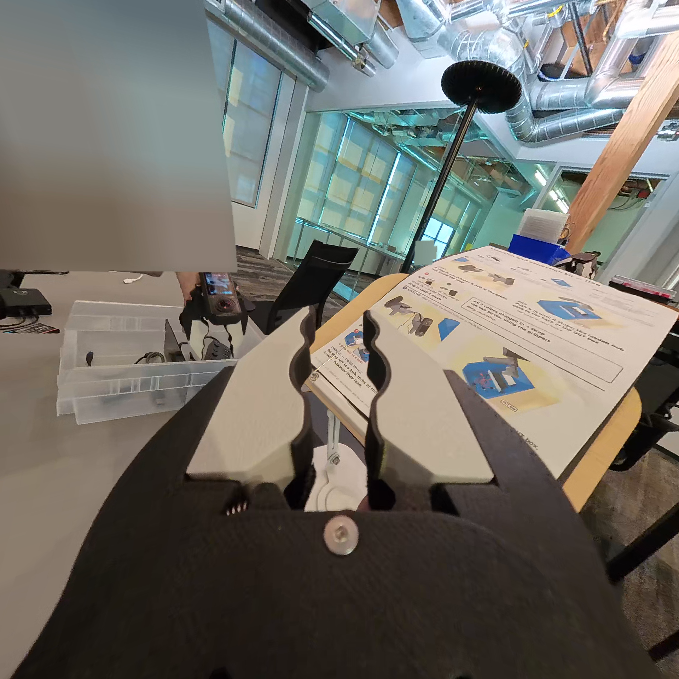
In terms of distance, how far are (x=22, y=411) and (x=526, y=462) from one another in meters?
0.574

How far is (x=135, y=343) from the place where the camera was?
22.22 inches

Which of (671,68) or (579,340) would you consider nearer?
(579,340)

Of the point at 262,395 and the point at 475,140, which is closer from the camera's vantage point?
the point at 262,395

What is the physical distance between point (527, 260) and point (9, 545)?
0.757 m

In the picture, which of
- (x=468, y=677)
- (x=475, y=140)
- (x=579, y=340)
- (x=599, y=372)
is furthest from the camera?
(x=475, y=140)

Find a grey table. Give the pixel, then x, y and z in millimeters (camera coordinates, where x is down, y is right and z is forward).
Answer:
(55, 477), at (159, -326, 327)

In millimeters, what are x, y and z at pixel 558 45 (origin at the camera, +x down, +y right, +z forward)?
(-3034, 2261, 2939)

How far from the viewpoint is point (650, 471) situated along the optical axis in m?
2.535

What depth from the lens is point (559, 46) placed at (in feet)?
9.705

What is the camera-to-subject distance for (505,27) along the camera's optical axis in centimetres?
225.7

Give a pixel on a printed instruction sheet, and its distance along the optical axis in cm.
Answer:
(496, 349), 33.4 cm

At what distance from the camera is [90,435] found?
386mm

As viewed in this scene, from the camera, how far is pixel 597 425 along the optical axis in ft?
0.864

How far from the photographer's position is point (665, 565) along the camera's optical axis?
1.563 m

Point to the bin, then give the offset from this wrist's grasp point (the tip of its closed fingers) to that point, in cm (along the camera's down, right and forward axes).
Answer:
(110,371), offset (5.7, -30.2, 22.2)

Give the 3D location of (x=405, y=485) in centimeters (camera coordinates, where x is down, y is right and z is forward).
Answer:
(3.5, 1.6, 6.9)

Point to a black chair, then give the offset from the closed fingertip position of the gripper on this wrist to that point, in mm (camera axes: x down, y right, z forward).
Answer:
[316,279], offset (-279, -114, 1242)

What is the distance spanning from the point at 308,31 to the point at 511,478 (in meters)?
5.771

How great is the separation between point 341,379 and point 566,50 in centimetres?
480.9

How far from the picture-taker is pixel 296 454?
0.071 m
